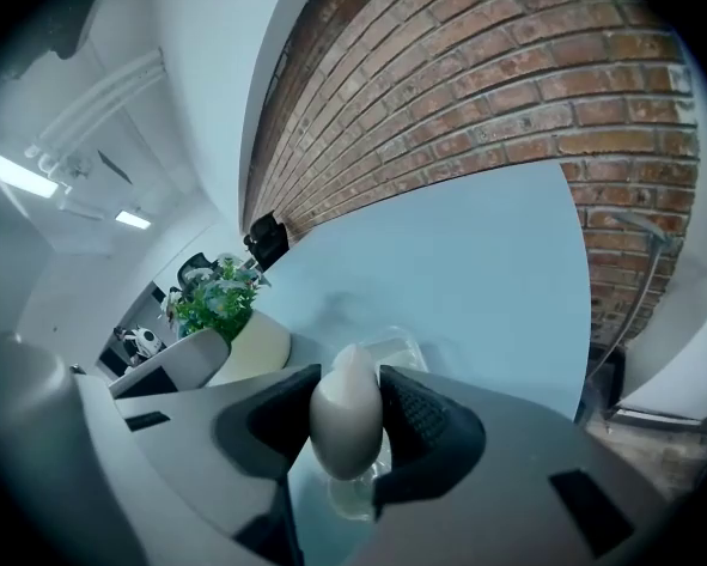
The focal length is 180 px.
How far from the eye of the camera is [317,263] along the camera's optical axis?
534 mm

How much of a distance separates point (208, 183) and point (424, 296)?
3372mm

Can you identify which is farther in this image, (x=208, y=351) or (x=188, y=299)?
(x=188, y=299)

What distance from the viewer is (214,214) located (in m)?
3.359

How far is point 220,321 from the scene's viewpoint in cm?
20.5

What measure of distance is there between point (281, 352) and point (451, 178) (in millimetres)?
581

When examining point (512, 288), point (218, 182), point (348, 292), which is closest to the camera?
point (512, 288)

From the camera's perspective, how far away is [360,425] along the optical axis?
0.078 meters

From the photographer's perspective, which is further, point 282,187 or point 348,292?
point 282,187

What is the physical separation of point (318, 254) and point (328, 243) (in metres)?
0.065

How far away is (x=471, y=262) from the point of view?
0.643ft

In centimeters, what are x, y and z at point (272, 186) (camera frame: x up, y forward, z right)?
(74.2, 121.8, -62.7)

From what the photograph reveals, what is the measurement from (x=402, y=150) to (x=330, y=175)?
0.397 meters

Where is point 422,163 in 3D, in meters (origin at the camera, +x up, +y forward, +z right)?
(0.350, 0.452, 0.204)

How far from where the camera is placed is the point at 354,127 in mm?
488

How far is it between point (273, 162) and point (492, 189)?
1.183 m

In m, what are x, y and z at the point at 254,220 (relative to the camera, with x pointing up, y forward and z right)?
(0.934, 2.449, -1.503)

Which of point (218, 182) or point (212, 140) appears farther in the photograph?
point (218, 182)

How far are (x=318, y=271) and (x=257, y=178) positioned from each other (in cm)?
135.0

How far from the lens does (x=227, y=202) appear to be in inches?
82.44

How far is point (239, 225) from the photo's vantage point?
296.2 centimetres

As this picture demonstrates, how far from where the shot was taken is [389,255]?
323mm

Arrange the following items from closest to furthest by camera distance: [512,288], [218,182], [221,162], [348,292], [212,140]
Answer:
[512,288], [348,292], [212,140], [221,162], [218,182]
